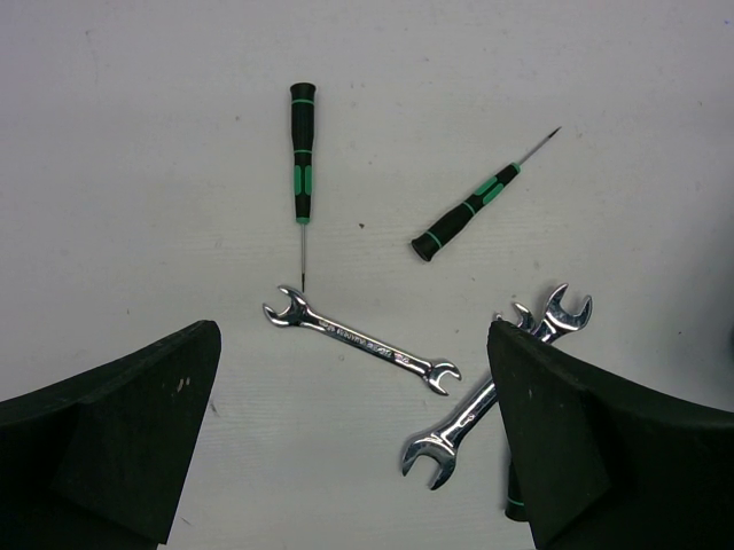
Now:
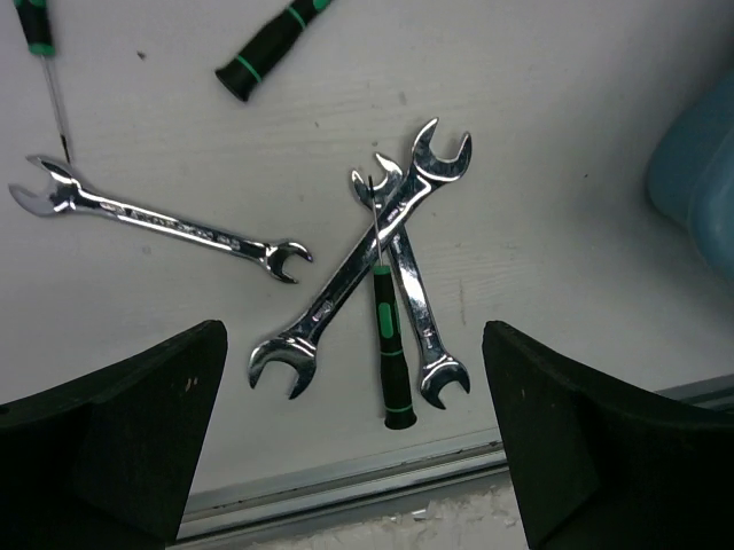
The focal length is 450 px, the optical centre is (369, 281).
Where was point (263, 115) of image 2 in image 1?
[437, 270]
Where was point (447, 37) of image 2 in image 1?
[572, 225]
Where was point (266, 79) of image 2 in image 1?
[444, 247]
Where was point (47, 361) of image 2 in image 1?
[258, 433]
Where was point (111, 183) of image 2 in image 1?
[328, 308]
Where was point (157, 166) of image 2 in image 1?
[360, 299]
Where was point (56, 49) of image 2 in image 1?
[310, 220]
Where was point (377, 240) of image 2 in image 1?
hidden
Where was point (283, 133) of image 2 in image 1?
[450, 283]
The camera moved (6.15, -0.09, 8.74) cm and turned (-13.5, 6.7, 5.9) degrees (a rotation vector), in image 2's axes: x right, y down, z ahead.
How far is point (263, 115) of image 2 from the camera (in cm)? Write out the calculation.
In image 1: (437, 270)
Lens distortion: small
Corrected for the turn = (437, 270) rotated by (13.5, -6.7, -5.9) degrees = (378, 158)
Disparity in x = 378 - 263 = 115 px
Pixels from centre = 378 - 369 = 9 px
Depth = (focal length * move right - pixels from centre * move ahead) / disparity = (450 * 6.15 - 9 * 8.74) / 115 = (2767.5 - 78.66) / 115 = 2688.84 / 115 = 23.4 cm
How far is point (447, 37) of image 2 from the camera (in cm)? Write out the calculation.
In image 1: (572, 225)
Lens distortion: small
Corrected for the turn = (572, 225) rotated by (13.5, -6.7, -5.9) degrees = (510, 98)
Disparity in x = 510 - 447 = 63 px
Pixels from centre = 510 - 369 = 141 px
Depth = (focal length * move right - pixels from centre * move ahead) / disparity = (450 * 6.15 - 141 * 8.74) / 63 = (2767.5 - 1232.34) / 63 = 1535.16 / 63 = 24.4 cm
